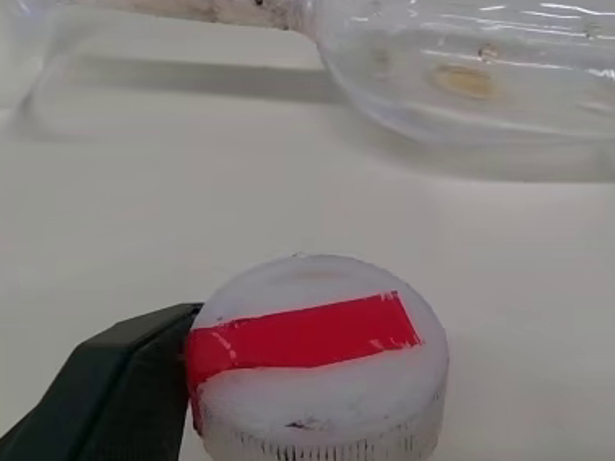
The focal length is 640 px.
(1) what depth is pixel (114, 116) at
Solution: Approximately 184mm.
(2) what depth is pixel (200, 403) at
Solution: Approximately 83mm.
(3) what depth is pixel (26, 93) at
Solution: Approximately 187mm.
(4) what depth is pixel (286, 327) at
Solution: Approximately 86mm.
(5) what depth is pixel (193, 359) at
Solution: Approximately 86mm.
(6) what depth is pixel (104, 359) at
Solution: Approximately 77mm.
